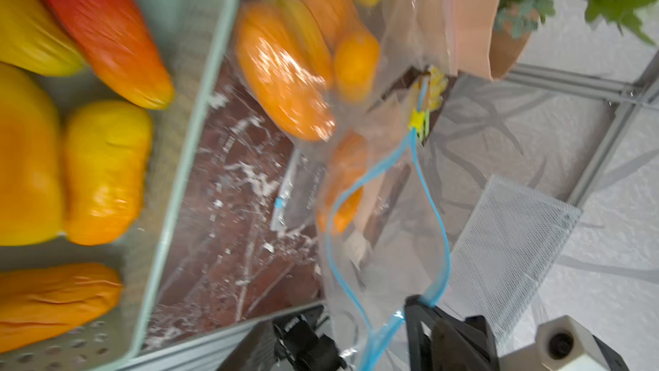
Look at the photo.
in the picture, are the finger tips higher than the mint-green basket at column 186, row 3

no

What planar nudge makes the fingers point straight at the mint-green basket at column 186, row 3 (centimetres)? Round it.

14 centimetres left, then 13 centimetres up

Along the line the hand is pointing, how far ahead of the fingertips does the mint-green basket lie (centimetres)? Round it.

20 centimetres

